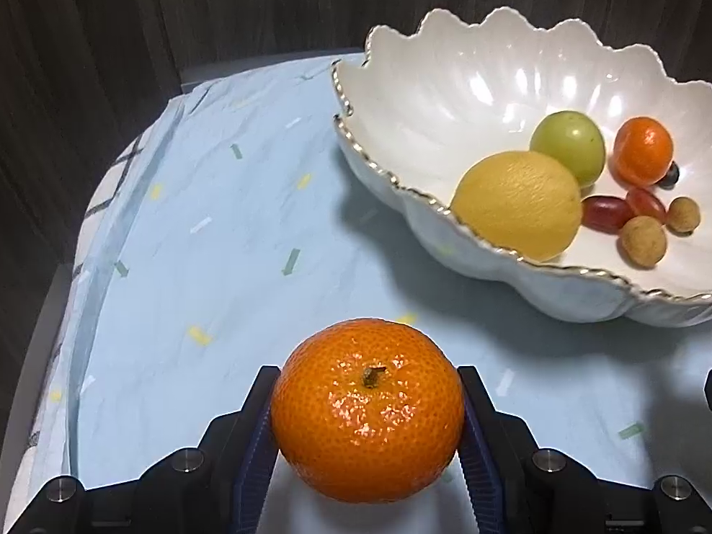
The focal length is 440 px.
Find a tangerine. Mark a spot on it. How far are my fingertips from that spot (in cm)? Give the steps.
Where the fingertips would meet: at (365, 379), depth ≈ 13.1 cm
Tangerine: at (365, 400), depth ≈ 8.6 cm
Forward = object depth - fingertip depth = 8.6 - 13.1 = -4.5 cm
Right of the fingertips ≈ 0.0 cm
Down from the fingertips ≈ -0.7 cm
Straight-line distance = √(forward² + right² + down²) = √((-4.5)² + 0.0² + (-0.7)²) = 4.6 cm
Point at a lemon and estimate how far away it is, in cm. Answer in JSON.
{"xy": [517, 202], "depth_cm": 17.8}
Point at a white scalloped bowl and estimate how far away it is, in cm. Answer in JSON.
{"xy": [450, 94], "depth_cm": 29.5}
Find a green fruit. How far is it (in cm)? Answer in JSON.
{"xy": [566, 137], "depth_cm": 22.4}
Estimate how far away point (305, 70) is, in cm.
36.5
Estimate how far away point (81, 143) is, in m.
0.56
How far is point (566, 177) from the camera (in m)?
0.18
